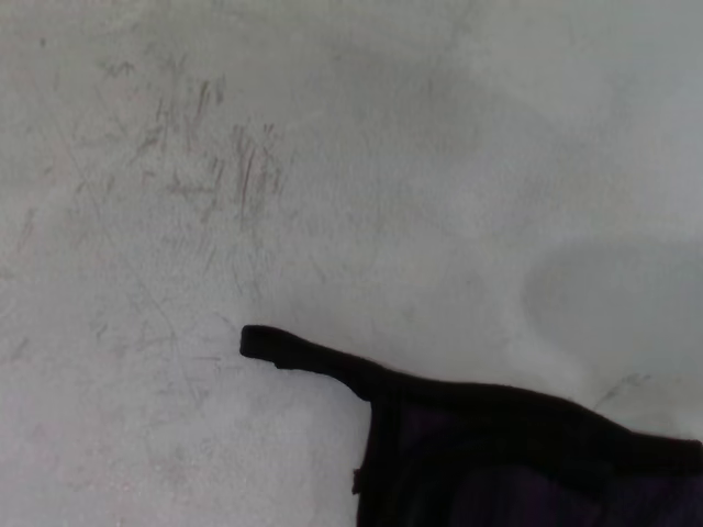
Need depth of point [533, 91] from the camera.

roughly 8.1 inches

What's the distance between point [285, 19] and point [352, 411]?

roughly 4.8 inches

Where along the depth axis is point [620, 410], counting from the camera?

roughly 7.3 inches

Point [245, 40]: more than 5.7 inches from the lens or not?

yep

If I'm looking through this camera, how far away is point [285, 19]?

roughly 8.3 inches

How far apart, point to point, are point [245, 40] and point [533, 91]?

roughly 3.6 inches

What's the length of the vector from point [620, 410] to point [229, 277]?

roughly 4.6 inches

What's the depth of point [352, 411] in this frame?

roughly 7.3 inches

